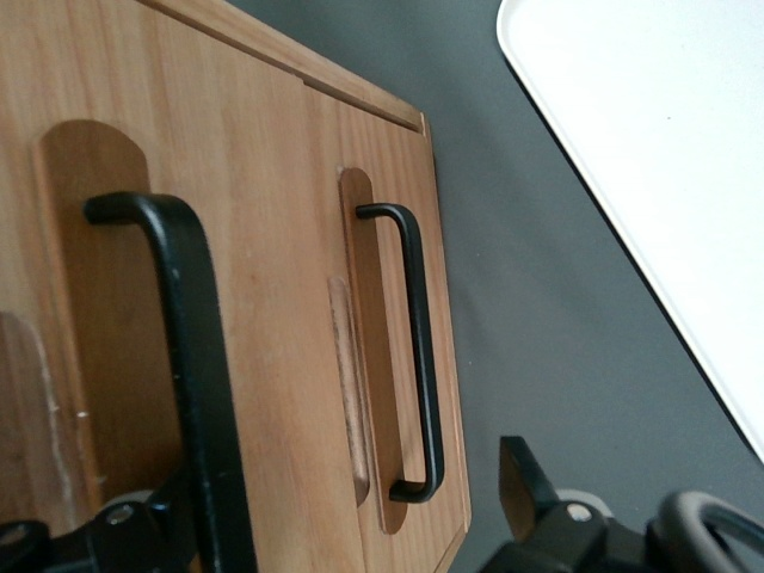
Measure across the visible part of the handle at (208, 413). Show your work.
Actual size ≈ 9.8 cm
Edge pixels: (134, 193), (254, 548)
Apparent size = √((254 − 134)² + (548 − 193)²) = 375 px
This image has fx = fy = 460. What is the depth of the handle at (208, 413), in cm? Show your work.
Distance = focal length × actual size ÷ apparent size = 460 × 9.8 ÷ 375 = 12.0 cm
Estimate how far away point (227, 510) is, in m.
0.115
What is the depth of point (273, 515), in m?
0.179
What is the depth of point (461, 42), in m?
0.347
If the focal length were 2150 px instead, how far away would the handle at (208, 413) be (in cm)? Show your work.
Distance = focal length × actual size ÷ apparent size = 2150 × 9.8 ÷ 375 = 56.2 cm
